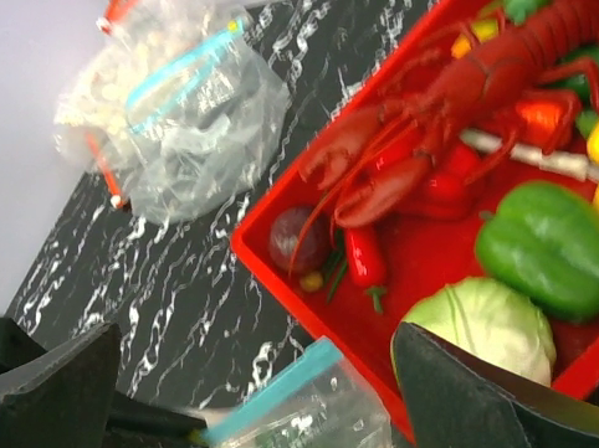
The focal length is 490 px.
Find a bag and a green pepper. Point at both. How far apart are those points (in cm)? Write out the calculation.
Bag: at (175, 111), depth ≈ 64.1 cm
Green pepper: at (548, 245), depth ≈ 30.1 cm
Gap in the image plane ≈ 35.0 cm
Depth gap = 64.1 - 30.1 = 34.0 cm
Distance = √(gap in the image plane² + depth gap²) = √(35.0² + 34.0²) = 48.8 cm
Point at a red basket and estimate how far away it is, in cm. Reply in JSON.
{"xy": [429, 253], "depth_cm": 41.5}
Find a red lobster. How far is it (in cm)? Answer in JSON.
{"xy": [479, 86], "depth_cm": 35.8}
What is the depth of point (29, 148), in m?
0.827
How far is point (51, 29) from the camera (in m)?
0.814
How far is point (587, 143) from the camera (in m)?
0.359
